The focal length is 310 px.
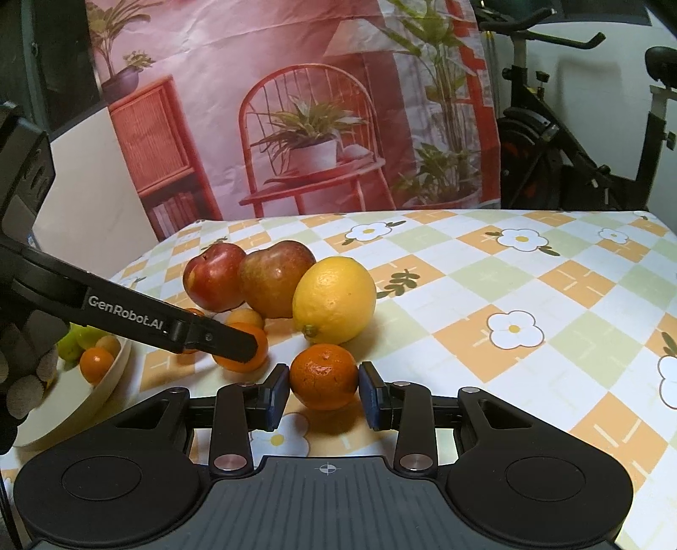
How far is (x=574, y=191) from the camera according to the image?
81.0 cm

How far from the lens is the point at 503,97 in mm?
908

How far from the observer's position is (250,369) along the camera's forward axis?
0.210 m

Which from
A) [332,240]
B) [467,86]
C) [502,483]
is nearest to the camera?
[502,483]

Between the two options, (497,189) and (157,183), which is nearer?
(157,183)

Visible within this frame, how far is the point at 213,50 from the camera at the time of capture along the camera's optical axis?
0.628m

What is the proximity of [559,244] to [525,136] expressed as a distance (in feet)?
3.229

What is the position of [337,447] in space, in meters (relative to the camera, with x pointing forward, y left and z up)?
(0.150, -0.007, -0.078)

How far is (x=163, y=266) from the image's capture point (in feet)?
1.519

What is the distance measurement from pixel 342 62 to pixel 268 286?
2.771ft

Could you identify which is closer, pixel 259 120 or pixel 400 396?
pixel 400 396

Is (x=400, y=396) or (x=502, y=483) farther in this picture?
(x=400, y=396)

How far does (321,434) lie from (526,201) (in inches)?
50.69

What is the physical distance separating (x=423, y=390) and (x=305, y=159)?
2.886 ft

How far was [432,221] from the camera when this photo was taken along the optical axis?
36.0cm

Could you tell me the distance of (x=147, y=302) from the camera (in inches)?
4.48

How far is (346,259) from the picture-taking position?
209mm

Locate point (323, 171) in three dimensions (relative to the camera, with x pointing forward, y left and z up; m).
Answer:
(0.889, 0.003, 0.369)

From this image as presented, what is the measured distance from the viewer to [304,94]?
0.761 m

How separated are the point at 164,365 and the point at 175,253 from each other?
31.9cm

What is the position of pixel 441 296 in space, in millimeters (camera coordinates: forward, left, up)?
(233, -90, 0)

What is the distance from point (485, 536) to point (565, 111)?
1520 millimetres

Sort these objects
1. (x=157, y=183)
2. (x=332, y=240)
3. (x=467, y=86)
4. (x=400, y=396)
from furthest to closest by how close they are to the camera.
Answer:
1. (x=467, y=86)
2. (x=157, y=183)
3. (x=332, y=240)
4. (x=400, y=396)
